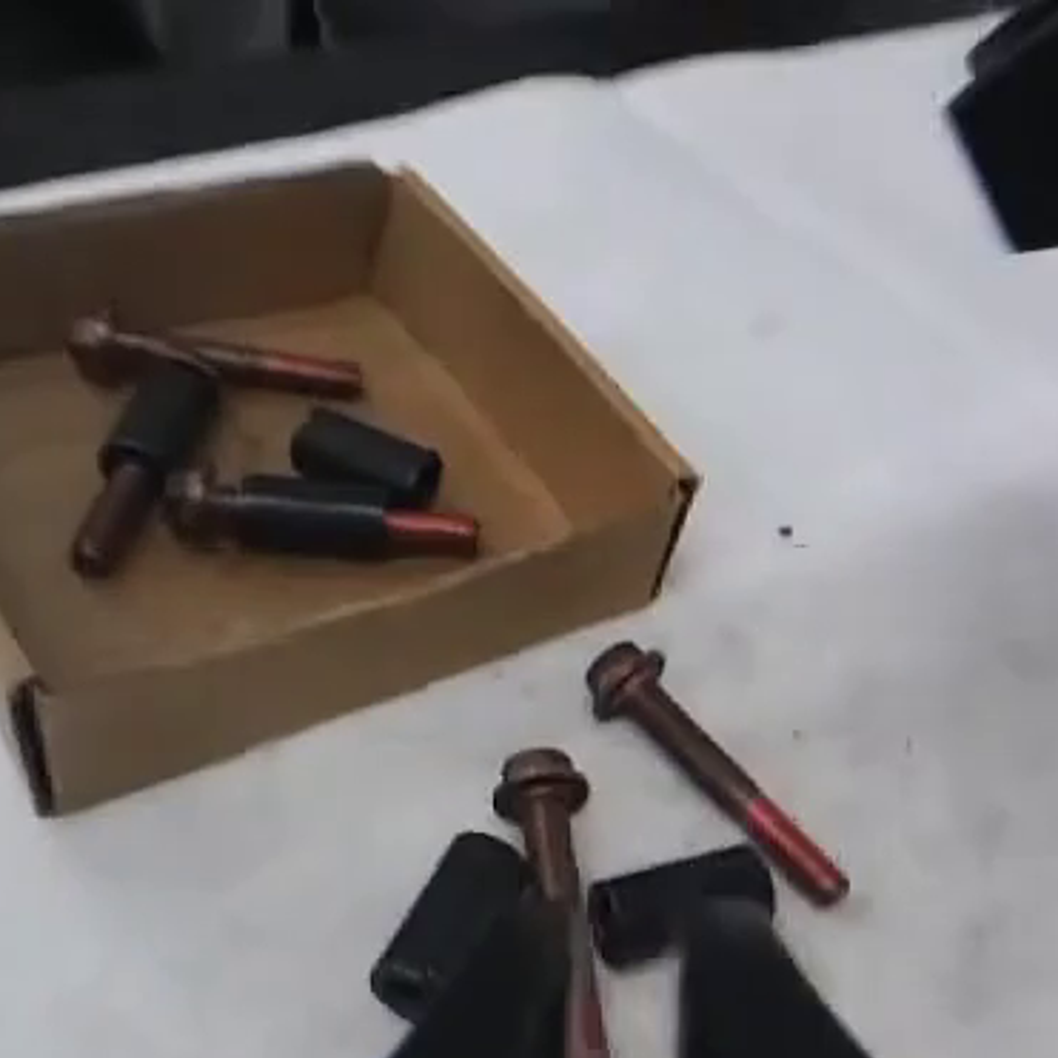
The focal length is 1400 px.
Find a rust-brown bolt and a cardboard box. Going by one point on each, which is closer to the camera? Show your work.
Rust-brown bolt: at (625, 677), depth ≈ 31.0 cm
Cardboard box: at (126, 682), depth ≈ 25.8 cm
Comparison: 25.8 < 31.0
Closer: cardboard box
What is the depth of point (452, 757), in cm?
30.3
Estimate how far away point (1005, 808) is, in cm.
31.7
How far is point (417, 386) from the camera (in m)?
0.39
